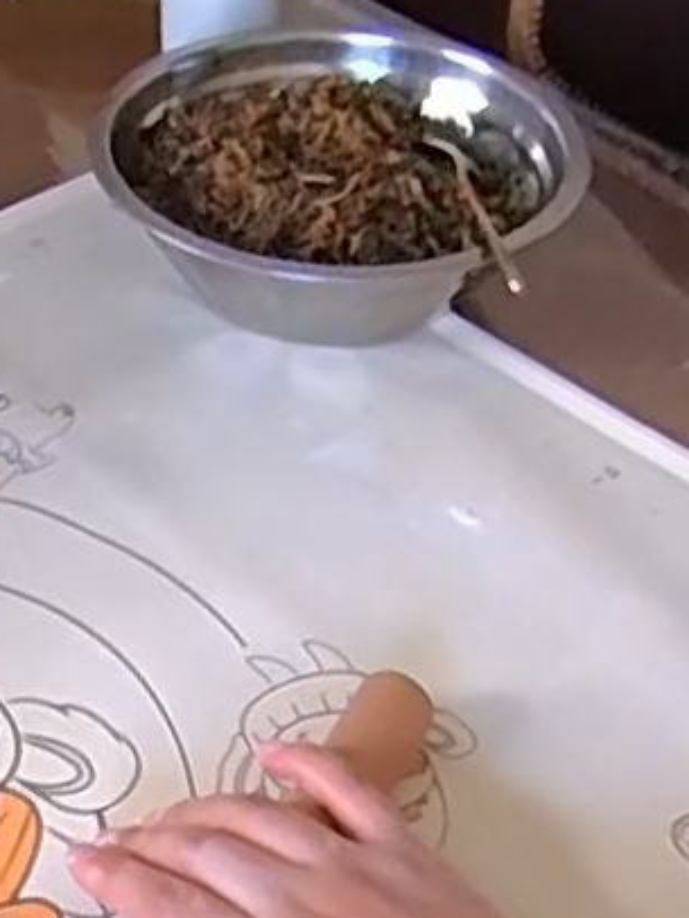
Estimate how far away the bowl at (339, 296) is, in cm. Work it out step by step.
Opposite edges: (91, 163), (591, 163)
Actual size ≈ 22.7 cm
Size in the image = 591 − 91 = 500 px
Focal length ≈ 1280 px
Distance = focal length × actual size ÷ size in the image = 1280 × 22.7 ÷ 500 = 58.1 cm
